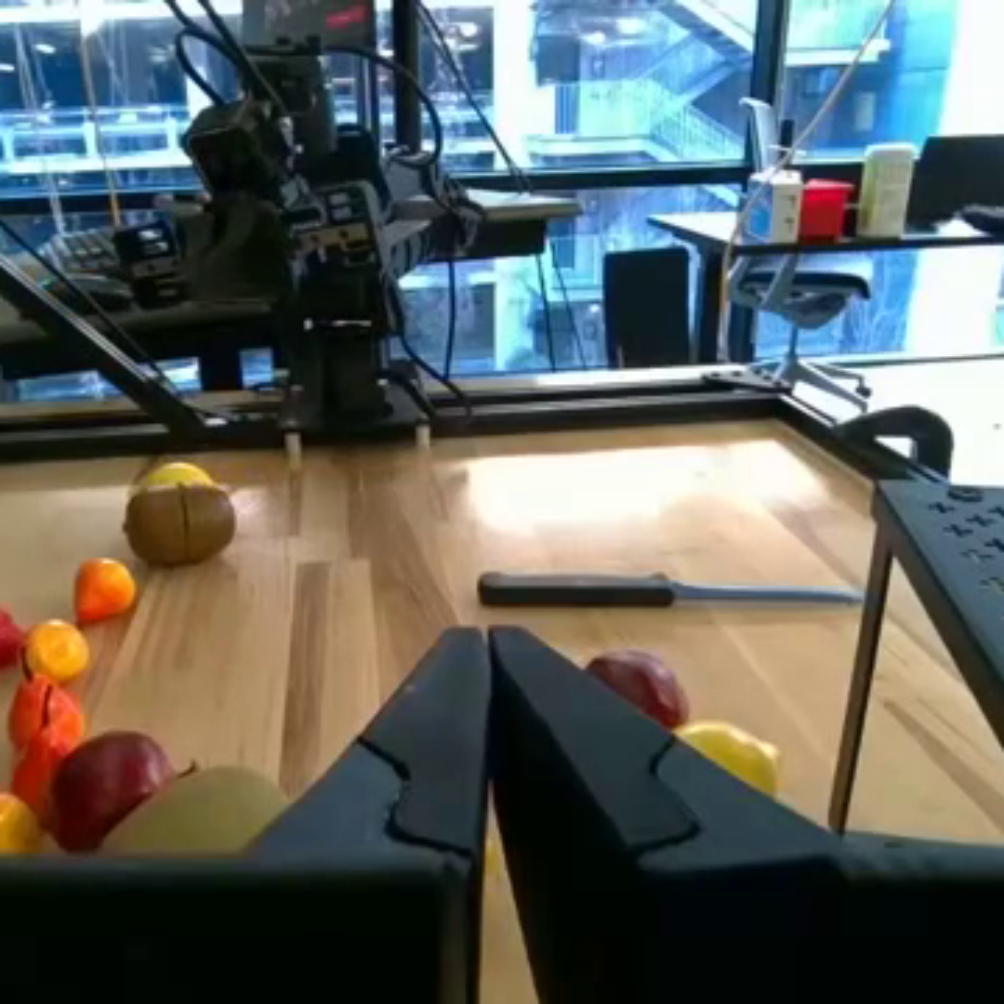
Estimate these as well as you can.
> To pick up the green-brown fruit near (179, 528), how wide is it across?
About 66 millimetres.
